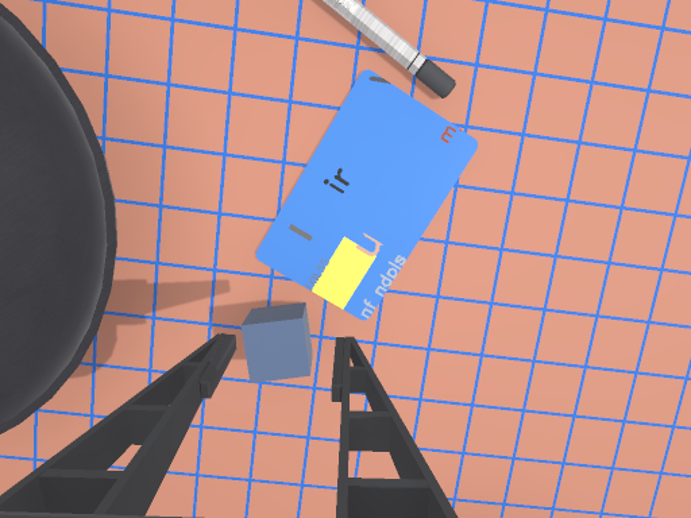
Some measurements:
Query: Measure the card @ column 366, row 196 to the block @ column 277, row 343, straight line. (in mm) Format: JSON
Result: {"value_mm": 67}
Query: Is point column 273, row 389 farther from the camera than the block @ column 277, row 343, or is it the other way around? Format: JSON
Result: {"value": "point column 273, row 389"}
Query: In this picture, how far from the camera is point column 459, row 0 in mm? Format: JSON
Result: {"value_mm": 168}
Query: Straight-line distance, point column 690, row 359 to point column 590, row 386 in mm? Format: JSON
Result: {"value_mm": 45}
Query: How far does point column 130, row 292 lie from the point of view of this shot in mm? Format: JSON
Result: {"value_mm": 182}
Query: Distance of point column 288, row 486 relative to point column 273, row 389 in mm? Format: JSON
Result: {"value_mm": 46}
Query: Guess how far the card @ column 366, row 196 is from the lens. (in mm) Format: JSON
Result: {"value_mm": 178}
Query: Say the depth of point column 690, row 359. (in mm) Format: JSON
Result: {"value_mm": 195}
